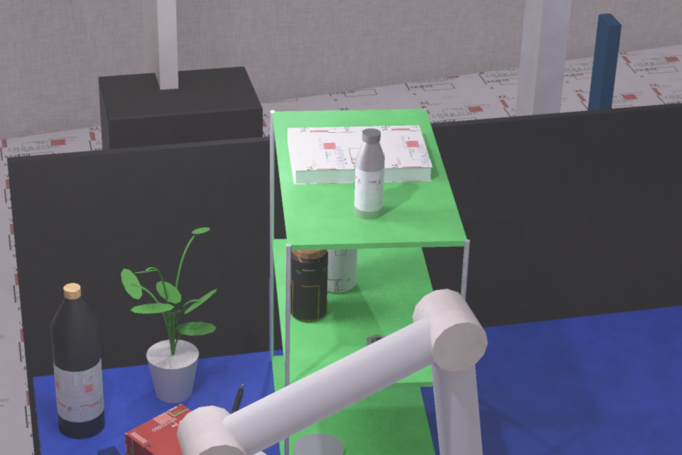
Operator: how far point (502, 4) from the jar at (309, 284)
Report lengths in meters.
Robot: ~3.72 metres
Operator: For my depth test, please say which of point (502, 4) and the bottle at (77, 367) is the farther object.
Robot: point (502, 4)
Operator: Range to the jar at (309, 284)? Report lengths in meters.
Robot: ~2.76 metres
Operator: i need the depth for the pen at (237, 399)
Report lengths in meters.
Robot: ~3.06 metres
